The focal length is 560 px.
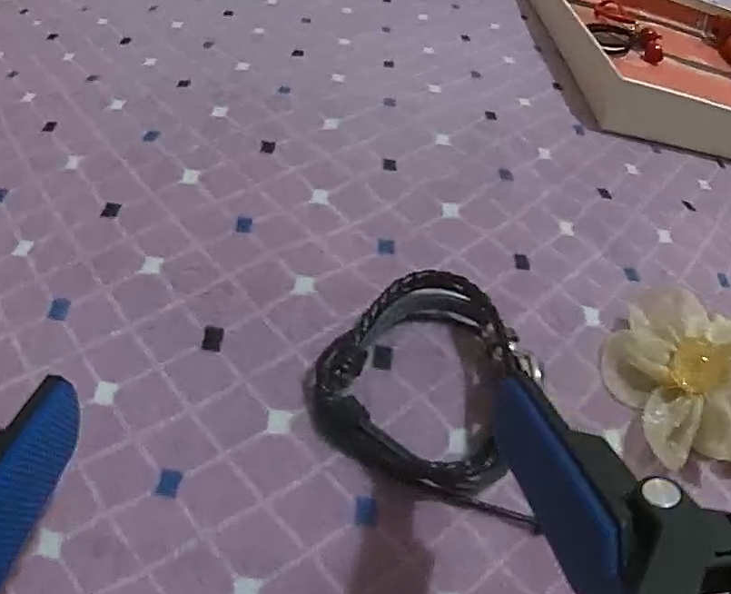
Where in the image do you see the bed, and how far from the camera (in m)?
[99, 130], 0.233 m

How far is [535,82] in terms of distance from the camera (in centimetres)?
31.7

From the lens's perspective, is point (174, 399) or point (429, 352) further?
point (429, 352)

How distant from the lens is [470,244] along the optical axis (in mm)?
218

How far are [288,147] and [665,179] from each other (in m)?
0.20

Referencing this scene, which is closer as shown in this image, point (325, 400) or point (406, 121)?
point (325, 400)

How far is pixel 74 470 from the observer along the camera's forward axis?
0.14m

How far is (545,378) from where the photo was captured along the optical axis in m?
0.18

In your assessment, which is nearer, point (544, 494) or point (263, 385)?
point (544, 494)

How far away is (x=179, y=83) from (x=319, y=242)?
135mm

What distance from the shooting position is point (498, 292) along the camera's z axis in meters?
0.20

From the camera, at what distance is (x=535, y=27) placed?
372mm

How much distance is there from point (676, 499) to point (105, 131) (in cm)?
25.7

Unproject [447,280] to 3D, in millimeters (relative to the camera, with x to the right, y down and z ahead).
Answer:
(27, -5, 184)

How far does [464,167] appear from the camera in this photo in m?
0.25

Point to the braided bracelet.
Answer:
(408,386)

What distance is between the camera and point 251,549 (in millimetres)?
136

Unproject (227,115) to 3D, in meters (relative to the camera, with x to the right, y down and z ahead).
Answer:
(-0.065, -0.086, 0.252)

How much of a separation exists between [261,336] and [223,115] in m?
0.13
